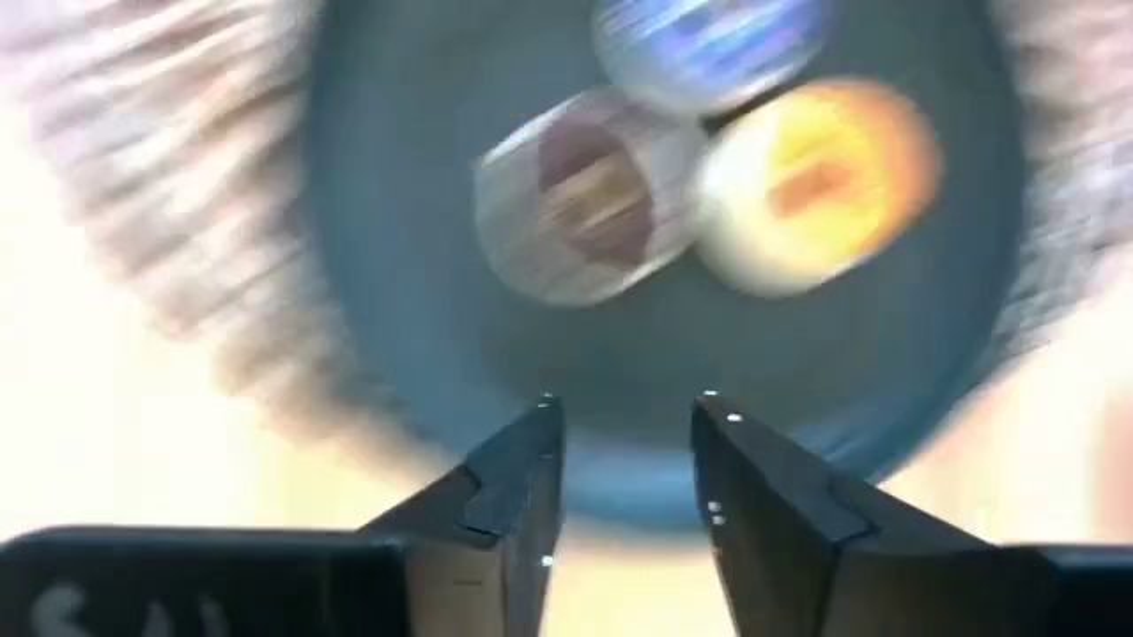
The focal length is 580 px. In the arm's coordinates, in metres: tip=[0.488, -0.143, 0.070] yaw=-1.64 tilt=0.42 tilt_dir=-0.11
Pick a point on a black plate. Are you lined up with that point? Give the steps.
Black plate: at (843, 361)
Spot straight below the gripper: (605, 406)
Offset right in the picture ~ 0.066 m
Offset up in the picture ~ 0.012 m
Picture right, in the arm's axes = (cos(yaw), sin(yaw)) = (cos(-1.64), sin(-1.64)) = (-0.069, -0.998)
Picture up, in the arm's axes = (-sin(yaw), cos(yaw)) = (0.998, -0.069)
Move = offset right * picture right + offset up * picture up = 0.066 * (-0.069, -0.998) + 0.012 * (0.998, -0.069) = (0.007, -0.067) m
Goal = tip + move = (0.488, -0.143) + (0.007, -0.067) = (0.495, -0.210) m
Length of the move = sqrt(0.007**2 + (-0.067)**2) = 0.067 m
Lined up (within 0.02 m)? 0.067 >= 0.02, so no
